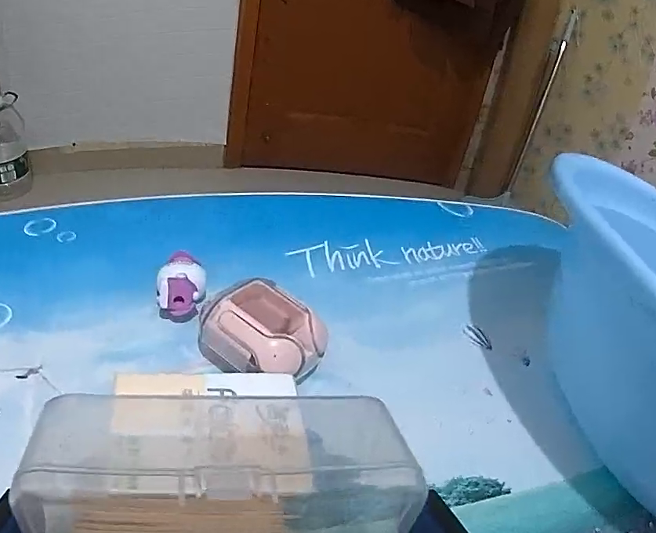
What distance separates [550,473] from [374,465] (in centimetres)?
13.6

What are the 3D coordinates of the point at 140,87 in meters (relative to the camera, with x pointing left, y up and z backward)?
(0.536, 0.573, -1.324)

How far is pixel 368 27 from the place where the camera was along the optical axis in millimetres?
1405

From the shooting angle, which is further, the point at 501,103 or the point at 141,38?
the point at 501,103

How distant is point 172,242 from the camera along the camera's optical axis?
252mm

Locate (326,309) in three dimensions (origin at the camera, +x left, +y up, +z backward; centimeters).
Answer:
(0.1, -2.1, -23.4)

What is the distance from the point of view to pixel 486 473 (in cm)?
17.5

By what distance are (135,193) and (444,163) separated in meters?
1.142

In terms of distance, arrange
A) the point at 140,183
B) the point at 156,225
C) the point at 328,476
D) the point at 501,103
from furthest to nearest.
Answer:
the point at 501,103 > the point at 140,183 > the point at 156,225 > the point at 328,476

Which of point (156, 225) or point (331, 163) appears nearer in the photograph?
point (156, 225)

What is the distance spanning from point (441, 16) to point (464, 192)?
70.1 centimetres

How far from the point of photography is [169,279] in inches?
7.73

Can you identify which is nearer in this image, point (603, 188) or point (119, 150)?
point (603, 188)

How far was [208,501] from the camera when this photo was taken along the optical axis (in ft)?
0.251

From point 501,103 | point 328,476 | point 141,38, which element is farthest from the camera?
point 501,103

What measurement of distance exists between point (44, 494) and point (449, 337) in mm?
206

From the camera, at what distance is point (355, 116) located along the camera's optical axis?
1.590 m

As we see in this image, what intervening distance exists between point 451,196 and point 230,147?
2.757 ft

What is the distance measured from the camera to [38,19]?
107.2cm

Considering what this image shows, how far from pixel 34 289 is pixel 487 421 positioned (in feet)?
0.724

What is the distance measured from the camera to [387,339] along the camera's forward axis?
0.226 meters

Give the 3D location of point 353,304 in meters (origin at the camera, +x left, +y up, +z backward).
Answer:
(-0.013, -0.019, -0.242)

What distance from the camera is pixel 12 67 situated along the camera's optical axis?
112.2 centimetres
